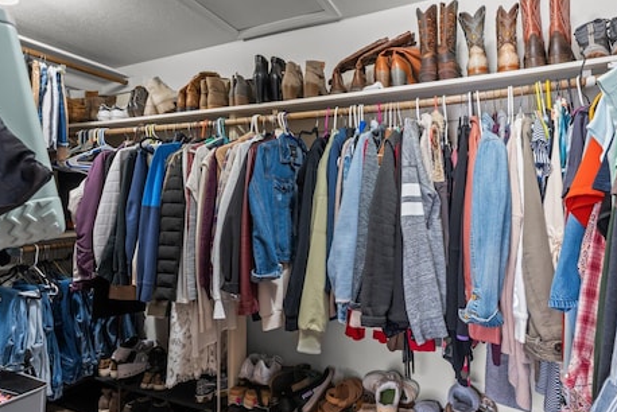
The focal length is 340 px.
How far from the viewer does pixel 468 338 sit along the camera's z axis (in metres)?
1.06

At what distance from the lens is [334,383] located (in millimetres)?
1828

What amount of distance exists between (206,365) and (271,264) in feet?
2.85

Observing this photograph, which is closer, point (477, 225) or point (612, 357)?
point (612, 357)

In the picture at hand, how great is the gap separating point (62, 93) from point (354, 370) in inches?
86.2

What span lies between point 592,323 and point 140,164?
1778 mm

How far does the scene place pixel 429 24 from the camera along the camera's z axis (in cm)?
145

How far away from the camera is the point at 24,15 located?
2.07 metres

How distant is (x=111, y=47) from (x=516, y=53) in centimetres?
248

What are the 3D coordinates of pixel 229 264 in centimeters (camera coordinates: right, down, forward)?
(-30, 23, 135)

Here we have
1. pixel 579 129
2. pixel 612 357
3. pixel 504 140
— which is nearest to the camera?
pixel 612 357

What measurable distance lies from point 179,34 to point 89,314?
6.24 feet

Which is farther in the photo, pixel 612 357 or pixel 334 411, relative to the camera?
pixel 334 411

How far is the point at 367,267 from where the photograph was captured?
1.10 m

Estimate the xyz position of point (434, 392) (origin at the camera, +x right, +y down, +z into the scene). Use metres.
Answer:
(0.65, 0.96, 1.65)

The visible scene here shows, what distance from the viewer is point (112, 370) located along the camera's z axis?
2.22 m

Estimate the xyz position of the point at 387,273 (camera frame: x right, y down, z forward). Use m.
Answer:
(0.26, 0.23, 1.09)

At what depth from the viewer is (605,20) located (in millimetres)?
1178

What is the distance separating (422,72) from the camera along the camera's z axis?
4.76ft

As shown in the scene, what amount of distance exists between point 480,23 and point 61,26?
2.32 m

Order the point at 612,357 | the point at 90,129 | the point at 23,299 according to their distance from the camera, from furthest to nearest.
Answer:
the point at 90,129, the point at 23,299, the point at 612,357

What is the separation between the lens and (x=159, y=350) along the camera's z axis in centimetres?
235

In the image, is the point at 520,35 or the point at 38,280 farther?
the point at 38,280
